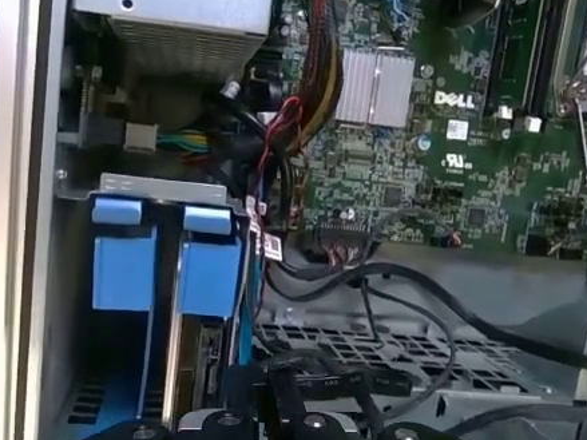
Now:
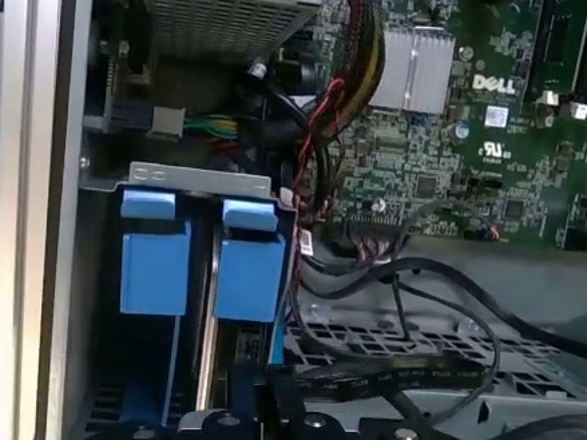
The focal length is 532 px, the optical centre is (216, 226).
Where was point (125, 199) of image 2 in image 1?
[96, 207]
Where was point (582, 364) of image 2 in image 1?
[536, 361]
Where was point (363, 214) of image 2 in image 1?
[333, 222]
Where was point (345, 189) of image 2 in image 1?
[316, 198]
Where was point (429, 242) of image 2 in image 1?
[397, 248]
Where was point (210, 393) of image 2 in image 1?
[176, 387]
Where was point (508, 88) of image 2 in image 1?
[468, 103]
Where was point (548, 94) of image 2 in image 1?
[503, 108]
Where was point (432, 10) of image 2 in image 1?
[394, 31]
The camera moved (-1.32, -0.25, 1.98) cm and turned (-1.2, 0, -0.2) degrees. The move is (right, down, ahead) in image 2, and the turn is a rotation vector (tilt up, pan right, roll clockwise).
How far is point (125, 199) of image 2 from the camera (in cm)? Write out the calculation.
Same point in image 1: (96, 207)
Lens distortion: small
Corrected for the turn = (96, 207) rotated by (1.2, 0, 0.2) degrees = (96, 195)
Parallax in x = 96 - 125 = -29 px
Pixels from centre = 96 - 216 = -120 px
Depth = (focal length · move right - pixels from centre · move ahead) / parallax = (532 · (-1.32) - (-120) · 1.98) / (-29) = (-702.24 - (-237.6)) / (-29) = -464.64 / (-29) = 16.0 cm
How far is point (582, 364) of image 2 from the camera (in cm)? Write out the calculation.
Same point in image 1: (536, 361)
Lens distortion: small
Corrected for the turn = (536, 361) rotated by (1.2, 0, 0.2) degrees = (534, 350)
Parallax in x = 534 - 582 = -48 px
Pixels from centre = 534 - 216 = 318 px
Depth = (focal length · move right - pixels from centre · move ahead) / parallax = (532 · (-1.32) - 318 · 1.98) / (-48) = (-702.24 - 629.64) / (-48) = -1331.88 / (-48) = 27.7 cm
